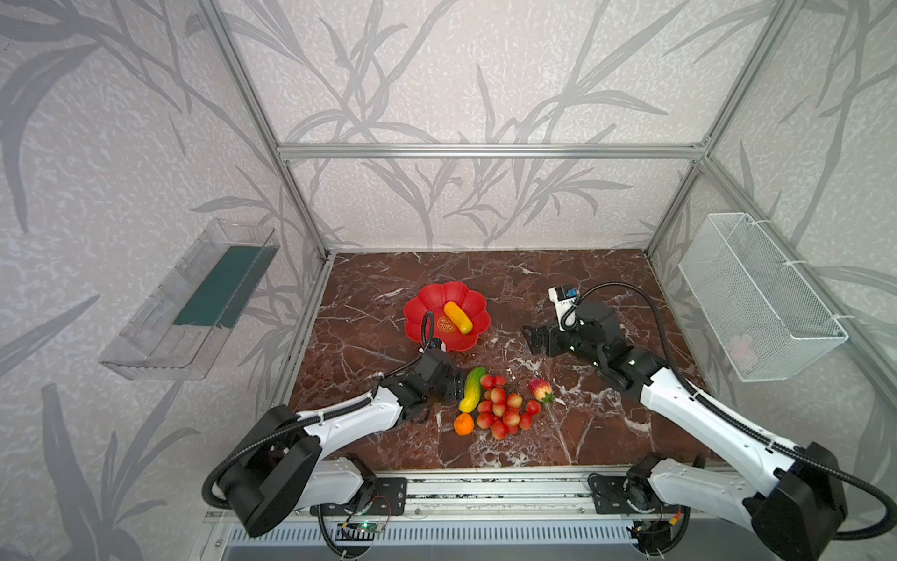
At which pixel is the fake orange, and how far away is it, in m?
(463, 424), 0.816 m
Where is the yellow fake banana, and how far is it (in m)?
(451, 309), 1.034 m
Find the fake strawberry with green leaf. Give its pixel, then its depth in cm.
(541, 390), 87.0 cm
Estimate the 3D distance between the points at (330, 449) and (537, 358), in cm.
62.0
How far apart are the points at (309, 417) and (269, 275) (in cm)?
64.1
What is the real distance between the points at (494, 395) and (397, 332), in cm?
37.4
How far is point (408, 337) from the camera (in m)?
0.96
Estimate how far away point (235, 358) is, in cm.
84.4
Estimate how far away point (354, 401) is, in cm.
55.2
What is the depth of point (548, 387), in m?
0.88
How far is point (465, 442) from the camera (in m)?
0.83
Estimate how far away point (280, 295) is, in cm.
102.5
